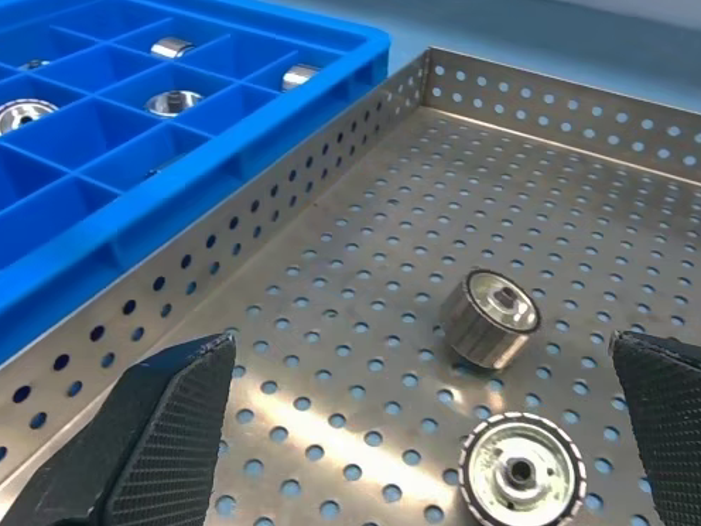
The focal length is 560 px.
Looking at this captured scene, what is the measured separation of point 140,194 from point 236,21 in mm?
254

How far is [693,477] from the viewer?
7.6 cm

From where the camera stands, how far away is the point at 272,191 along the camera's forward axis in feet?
0.94

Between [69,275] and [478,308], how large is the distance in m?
0.15

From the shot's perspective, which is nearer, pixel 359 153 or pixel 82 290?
pixel 82 290

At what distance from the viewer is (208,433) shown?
88mm

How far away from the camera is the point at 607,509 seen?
0.20 m

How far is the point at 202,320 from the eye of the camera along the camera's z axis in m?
0.26

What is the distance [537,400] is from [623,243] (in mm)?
131

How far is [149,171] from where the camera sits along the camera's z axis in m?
0.31

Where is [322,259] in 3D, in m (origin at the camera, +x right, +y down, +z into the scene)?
(-0.014, -0.002, 0.290)

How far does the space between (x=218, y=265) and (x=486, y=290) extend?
0.12m

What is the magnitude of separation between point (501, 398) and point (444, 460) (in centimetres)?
3.9

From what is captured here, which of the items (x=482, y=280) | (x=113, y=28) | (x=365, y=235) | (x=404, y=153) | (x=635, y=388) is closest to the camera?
(x=635, y=388)

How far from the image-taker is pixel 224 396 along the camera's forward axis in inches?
3.81

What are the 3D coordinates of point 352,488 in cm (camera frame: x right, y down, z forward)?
(0.1, 8.1, 19.8)

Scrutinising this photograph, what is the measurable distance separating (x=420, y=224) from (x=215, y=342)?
0.23 metres

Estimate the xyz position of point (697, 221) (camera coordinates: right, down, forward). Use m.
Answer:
(0.208, -0.025, 0.334)

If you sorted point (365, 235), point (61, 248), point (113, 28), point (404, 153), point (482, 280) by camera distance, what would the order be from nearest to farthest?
point (61, 248)
point (482, 280)
point (365, 235)
point (404, 153)
point (113, 28)

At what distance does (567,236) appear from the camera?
1.031ft

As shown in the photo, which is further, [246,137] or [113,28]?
[113,28]

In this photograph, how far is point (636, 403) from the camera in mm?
94

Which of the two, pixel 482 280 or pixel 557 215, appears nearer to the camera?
pixel 482 280
